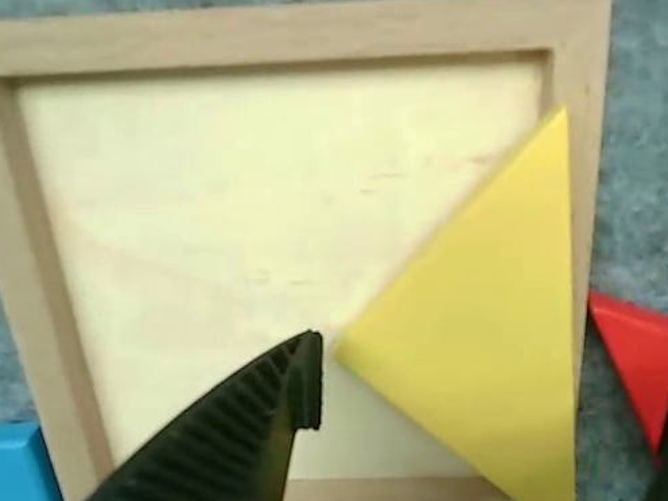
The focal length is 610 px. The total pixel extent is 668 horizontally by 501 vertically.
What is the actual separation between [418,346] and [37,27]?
0.092 m

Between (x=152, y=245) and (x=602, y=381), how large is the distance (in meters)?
0.104

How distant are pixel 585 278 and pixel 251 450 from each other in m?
0.071

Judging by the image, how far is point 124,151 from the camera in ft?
0.403

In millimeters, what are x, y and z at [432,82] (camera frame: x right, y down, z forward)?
(18, -31, 112)

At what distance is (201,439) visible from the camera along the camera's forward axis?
9.3cm

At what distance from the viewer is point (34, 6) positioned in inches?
4.57

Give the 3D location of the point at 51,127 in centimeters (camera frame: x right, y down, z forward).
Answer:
(-5.5, -2.4, 12.2)

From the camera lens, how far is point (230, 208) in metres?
0.126

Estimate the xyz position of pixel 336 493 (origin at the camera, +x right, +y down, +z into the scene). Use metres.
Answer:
(0.001, 0.058, 0.147)

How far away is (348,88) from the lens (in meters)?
0.114

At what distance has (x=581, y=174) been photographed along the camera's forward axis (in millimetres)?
109

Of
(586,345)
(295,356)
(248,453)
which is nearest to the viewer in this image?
(248,453)

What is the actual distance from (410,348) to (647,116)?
0.064 meters

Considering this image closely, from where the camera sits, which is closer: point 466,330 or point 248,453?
point 248,453

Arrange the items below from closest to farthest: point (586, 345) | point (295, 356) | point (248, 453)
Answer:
point (248, 453), point (295, 356), point (586, 345)

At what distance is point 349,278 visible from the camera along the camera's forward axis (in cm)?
12.9

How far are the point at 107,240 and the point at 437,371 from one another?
0.074 m

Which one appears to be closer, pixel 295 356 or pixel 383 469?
pixel 295 356

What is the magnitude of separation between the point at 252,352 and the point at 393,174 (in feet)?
0.171

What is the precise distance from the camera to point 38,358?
0.448 feet

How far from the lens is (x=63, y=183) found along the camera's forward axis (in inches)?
4.99

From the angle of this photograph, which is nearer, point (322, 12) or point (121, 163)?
point (322, 12)
